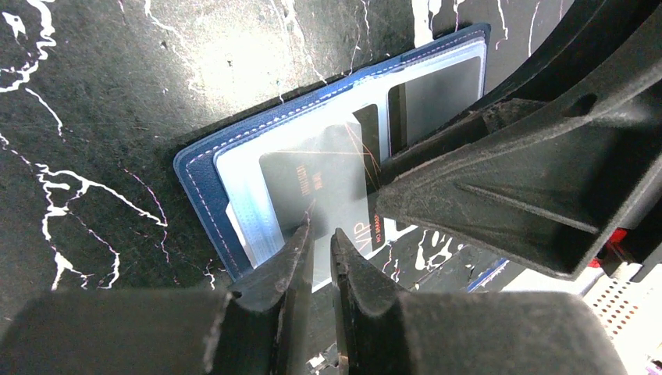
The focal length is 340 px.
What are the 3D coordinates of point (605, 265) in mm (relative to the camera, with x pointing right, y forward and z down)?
(104, 124, 28)

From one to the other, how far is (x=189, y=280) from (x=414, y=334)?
0.421 ft

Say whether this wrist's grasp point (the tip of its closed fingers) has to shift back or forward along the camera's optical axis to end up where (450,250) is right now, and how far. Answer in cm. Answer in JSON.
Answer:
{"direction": "forward", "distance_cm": 11.1}

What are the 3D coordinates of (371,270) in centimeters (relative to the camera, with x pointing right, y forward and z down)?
(1.3, 9.4, 2.2)

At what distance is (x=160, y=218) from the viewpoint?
0.120 meters

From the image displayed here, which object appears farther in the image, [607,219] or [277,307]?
[607,219]

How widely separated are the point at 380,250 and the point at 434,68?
10.7 cm

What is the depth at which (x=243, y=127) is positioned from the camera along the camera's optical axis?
0.119 metres

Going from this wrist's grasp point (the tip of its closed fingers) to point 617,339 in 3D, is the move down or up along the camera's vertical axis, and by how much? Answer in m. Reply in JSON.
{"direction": "down", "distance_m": 0.267}

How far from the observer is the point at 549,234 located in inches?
5.24

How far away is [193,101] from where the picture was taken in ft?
0.357

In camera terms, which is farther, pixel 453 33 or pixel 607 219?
pixel 453 33

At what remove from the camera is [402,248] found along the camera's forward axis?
0.718 feet

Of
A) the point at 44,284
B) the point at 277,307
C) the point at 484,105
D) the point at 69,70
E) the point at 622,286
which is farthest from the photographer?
the point at 622,286

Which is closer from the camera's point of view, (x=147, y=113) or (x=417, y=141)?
(x=147, y=113)

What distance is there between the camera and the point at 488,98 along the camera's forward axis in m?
0.144

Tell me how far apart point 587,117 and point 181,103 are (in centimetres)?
12.4

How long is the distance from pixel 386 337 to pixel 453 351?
1.1cm

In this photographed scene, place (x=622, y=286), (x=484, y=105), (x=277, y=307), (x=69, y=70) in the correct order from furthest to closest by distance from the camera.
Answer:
(x=622, y=286), (x=484, y=105), (x=69, y=70), (x=277, y=307)

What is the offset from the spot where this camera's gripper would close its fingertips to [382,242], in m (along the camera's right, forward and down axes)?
(0.035, 0.041, 0.011)

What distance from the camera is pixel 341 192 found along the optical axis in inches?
5.97

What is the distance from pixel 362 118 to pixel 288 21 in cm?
4.9

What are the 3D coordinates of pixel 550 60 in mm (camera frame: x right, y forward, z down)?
(85, 126, -49)

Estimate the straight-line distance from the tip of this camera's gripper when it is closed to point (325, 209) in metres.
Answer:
0.010

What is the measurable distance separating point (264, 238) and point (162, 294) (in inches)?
4.22

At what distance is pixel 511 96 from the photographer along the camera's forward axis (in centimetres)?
13.3

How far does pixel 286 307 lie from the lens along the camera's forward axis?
0.068 meters
